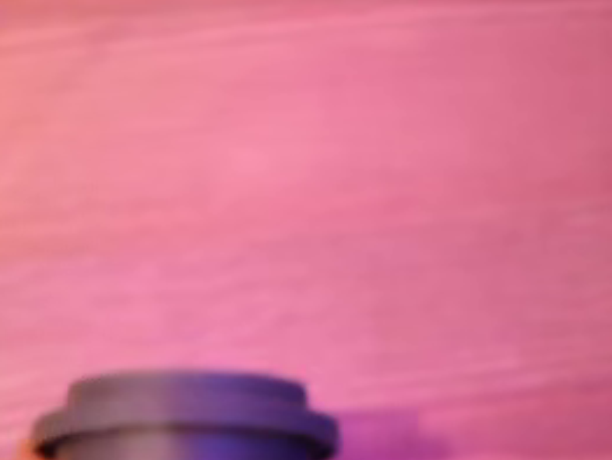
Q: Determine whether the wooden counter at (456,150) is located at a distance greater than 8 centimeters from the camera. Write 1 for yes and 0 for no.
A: 1
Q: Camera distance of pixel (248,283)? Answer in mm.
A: 163 millimeters
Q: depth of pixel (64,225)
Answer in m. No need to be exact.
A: 0.16 meters
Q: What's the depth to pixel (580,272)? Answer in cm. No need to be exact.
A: 18 centimeters
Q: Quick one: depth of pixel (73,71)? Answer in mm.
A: 181 millimeters
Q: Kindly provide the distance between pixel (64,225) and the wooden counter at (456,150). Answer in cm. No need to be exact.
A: 7 centimeters
